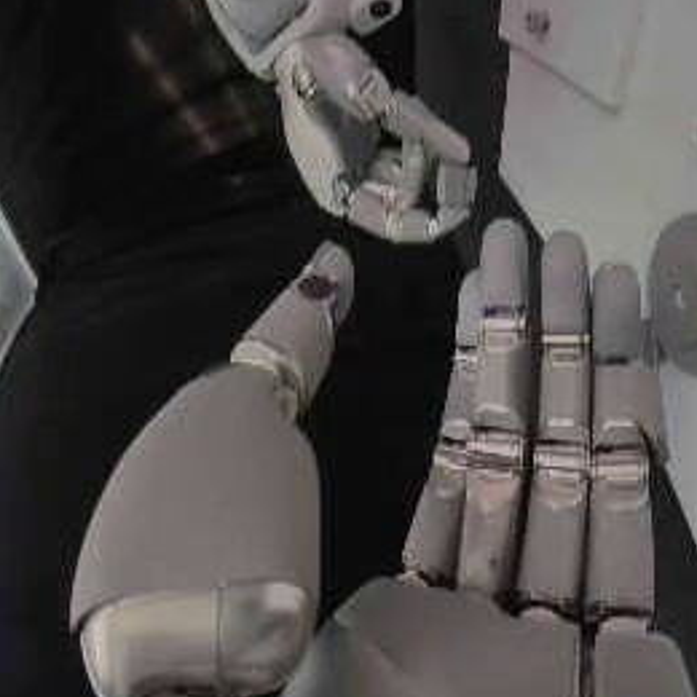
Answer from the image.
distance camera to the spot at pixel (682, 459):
14.0 cm
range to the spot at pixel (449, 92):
47.6 cm
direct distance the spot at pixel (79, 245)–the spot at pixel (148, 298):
58.7 cm
